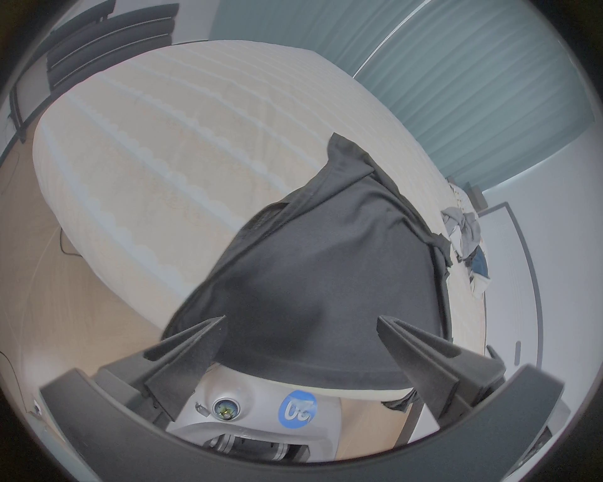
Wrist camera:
Q: checking depth order, the spot at pixel (268, 227) or the spot at pixel (172, 308) nearer the camera?
A: the spot at pixel (172, 308)
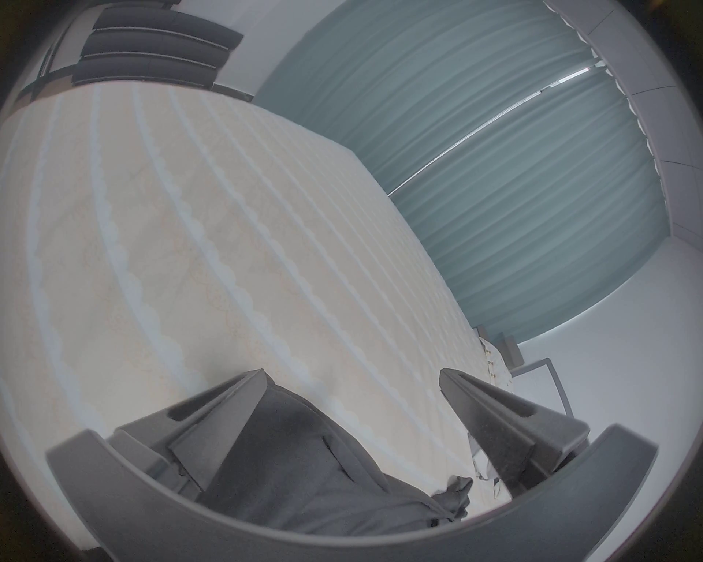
Q: checking depth order, the spot at pixel (327, 229) or the spot at pixel (449, 353) nearer the camera?
A: the spot at pixel (327, 229)
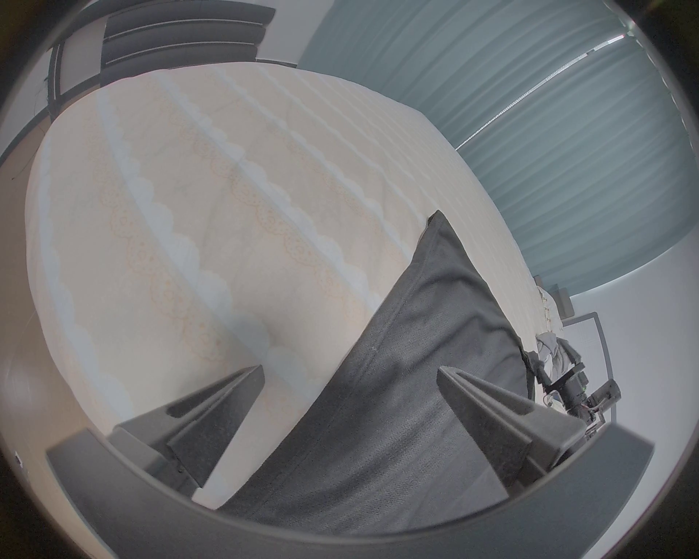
Q: checking depth order, the spot at pixel (407, 356) or the spot at pixel (503, 217) nearer the camera?
A: the spot at pixel (407, 356)
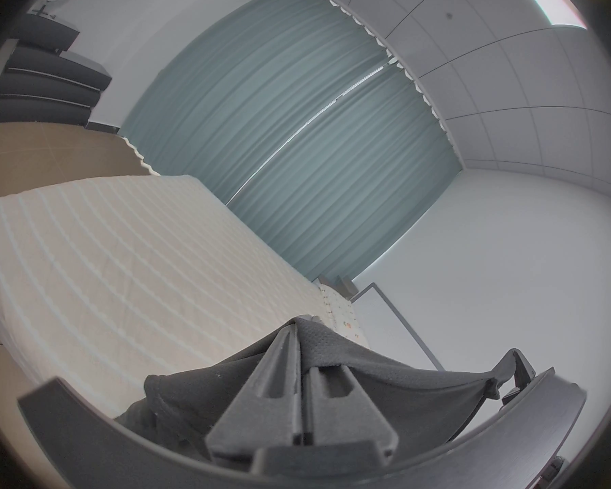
Q: checking depth order, the spot at pixel (228, 128) or the spot at pixel (365, 170) nearer the camera?
A: the spot at pixel (228, 128)
